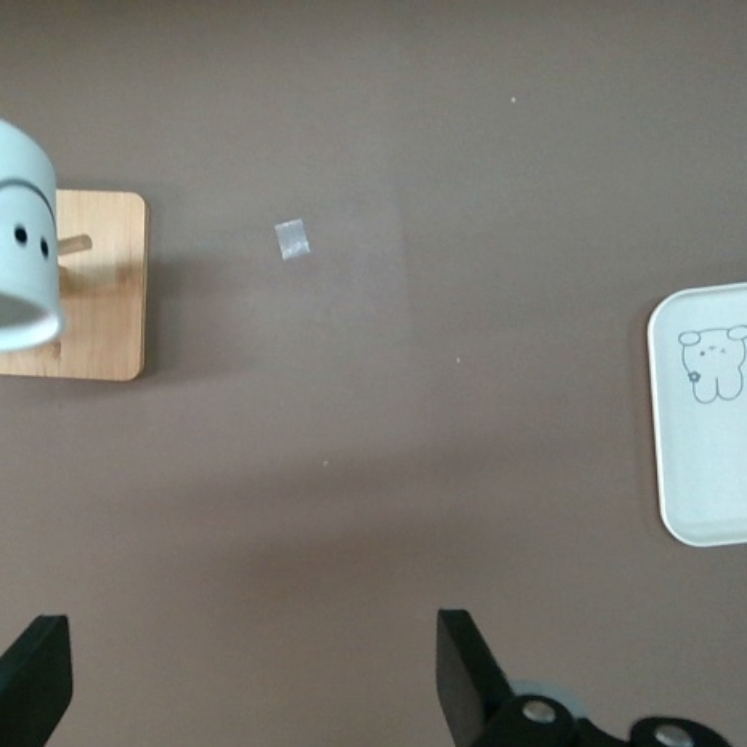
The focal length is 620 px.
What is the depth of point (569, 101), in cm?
51.2
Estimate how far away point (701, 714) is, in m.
0.546
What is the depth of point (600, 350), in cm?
52.6
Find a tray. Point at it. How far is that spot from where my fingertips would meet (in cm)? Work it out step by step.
Where the fingertips would meet: pixel (257, 626), depth ≈ 16.4 cm
Tray: pixel (725, 343), depth ≈ 51.9 cm
Forward = object depth − fingertip depth = 51.9 − 16.4 = 35.5 cm
Right of the fingertips ≈ 37.2 cm
Down from the fingertips ≈ -10.3 cm
Total distance = √(forward² + right² + down²) = √(35.5² + 37.2² + (-10.3)²) = 52.4 cm
